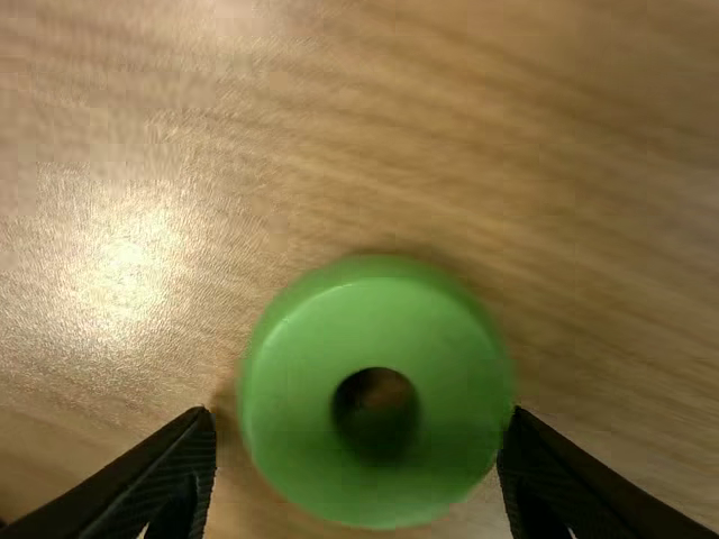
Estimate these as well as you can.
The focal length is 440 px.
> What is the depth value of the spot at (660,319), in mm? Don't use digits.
ninety-five millimetres
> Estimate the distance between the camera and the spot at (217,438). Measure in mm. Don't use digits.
ninety-nine millimetres
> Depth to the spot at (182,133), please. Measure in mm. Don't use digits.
eighty-nine millimetres
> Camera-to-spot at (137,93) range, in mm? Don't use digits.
eighty-seven millimetres
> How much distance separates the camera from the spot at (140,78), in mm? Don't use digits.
eighty-seven millimetres
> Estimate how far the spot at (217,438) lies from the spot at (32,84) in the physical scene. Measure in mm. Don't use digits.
eighty-four millimetres
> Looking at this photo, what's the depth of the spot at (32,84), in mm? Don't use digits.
eighty-seven millimetres
